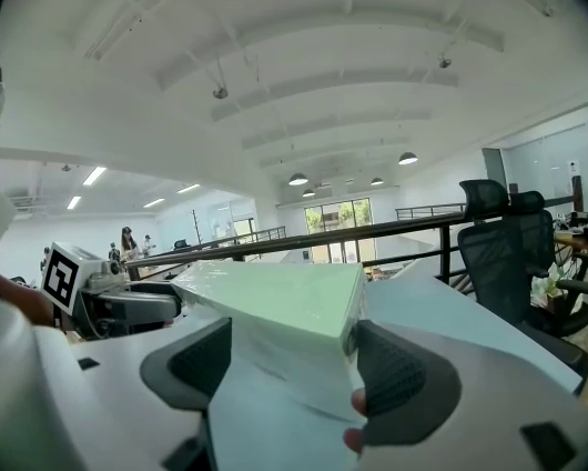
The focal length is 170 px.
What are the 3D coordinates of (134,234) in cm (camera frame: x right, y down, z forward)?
(-591.2, -3.7, 475.8)

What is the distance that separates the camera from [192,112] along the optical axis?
8.540 ft

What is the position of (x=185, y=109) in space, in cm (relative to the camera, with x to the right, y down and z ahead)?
(-210.8, -248.7, 245.5)

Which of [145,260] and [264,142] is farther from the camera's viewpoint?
[264,142]

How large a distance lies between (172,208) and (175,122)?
4141 mm

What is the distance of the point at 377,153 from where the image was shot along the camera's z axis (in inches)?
217.03

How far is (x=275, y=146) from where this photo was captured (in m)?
4.688

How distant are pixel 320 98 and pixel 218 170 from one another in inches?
112.09

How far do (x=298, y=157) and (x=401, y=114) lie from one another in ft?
11.030

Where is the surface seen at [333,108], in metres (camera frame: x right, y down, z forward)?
(0.958, -3.061, 3.407)

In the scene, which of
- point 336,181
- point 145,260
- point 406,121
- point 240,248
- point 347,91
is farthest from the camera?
point 336,181

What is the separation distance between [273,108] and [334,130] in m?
1.951

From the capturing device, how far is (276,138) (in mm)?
4387

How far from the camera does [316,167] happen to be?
6.336m

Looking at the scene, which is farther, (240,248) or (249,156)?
(249,156)

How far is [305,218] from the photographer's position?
6.967m

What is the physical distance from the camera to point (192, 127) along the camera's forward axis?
107.94 inches

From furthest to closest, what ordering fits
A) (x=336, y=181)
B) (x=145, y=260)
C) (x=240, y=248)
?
(x=336, y=181), (x=145, y=260), (x=240, y=248)

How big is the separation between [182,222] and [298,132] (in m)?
5.044

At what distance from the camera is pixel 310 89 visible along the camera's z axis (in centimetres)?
264.0

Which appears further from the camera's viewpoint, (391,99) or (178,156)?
(391,99)

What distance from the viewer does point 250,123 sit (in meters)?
3.564

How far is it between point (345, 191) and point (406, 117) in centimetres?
343.5
